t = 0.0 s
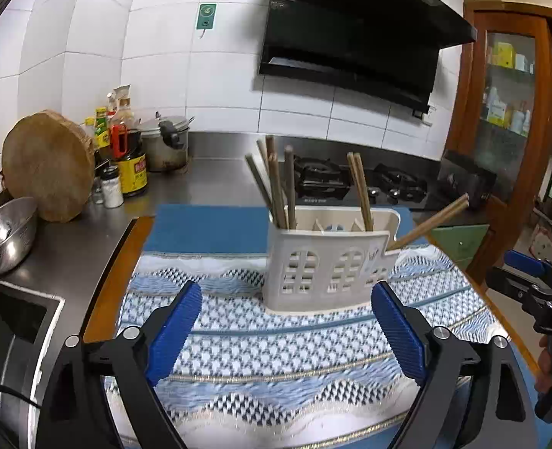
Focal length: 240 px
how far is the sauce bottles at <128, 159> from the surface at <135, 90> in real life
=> Approximately 48.5 cm
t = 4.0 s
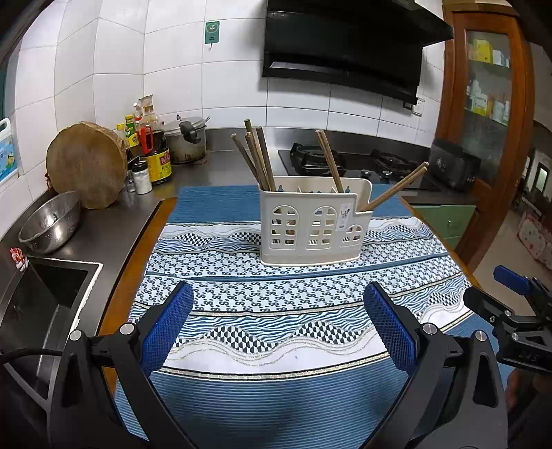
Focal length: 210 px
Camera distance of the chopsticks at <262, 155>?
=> Approximately 26.0 cm
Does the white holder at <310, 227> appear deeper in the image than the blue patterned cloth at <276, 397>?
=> Yes
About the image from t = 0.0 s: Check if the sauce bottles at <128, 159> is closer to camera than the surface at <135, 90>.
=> Yes
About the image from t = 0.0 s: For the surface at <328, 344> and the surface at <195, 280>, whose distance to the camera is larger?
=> The surface at <195, 280>
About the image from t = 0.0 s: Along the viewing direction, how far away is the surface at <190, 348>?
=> Approximately 25.6 cm
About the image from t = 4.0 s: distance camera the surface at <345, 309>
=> Approximately 30.3 cm
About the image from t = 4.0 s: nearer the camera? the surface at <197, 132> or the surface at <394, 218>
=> The surface at <394, 218>
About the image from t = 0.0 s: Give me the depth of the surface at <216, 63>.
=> Approximately 79.3 cm
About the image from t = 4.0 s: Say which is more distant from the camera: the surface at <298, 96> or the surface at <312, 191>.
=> The surface at <298, 96>
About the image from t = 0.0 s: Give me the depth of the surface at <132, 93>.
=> Approximately 77.4 cm
